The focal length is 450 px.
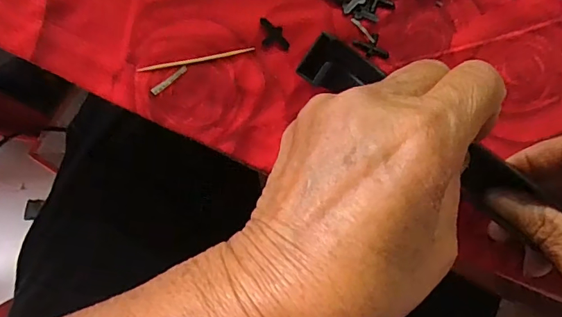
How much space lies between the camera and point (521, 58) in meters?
0.261

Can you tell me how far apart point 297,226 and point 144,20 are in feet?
0.508

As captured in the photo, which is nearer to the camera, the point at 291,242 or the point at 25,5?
the point at 291,242

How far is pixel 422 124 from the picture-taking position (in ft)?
0.472

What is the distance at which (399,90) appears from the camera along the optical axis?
165 mm

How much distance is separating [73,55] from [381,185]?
0.182 meters

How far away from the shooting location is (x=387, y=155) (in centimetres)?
14.6

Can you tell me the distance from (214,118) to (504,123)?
0.539ft

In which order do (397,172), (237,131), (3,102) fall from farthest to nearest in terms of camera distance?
(3,102), (237,131), (397,172)

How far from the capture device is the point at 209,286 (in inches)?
6.14

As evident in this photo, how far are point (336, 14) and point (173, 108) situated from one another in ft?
0.344

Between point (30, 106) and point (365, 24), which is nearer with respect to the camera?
point (365, 24)

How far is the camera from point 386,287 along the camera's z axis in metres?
0.150

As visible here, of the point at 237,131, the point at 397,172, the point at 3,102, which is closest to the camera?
the point at 397,172

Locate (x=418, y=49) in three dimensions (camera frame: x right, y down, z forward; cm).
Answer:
(7.8, -6.2, 25.9)

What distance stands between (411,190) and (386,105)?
2.9 cm

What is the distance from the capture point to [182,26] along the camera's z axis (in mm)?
246

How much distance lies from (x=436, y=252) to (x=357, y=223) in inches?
1.56

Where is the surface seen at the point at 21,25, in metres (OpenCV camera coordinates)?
(-0.139, -0.071, 0.243)

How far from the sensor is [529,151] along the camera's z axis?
0.229 meters

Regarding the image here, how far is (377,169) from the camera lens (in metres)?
0.147

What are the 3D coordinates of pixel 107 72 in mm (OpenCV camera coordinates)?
(-93, -46, 243)
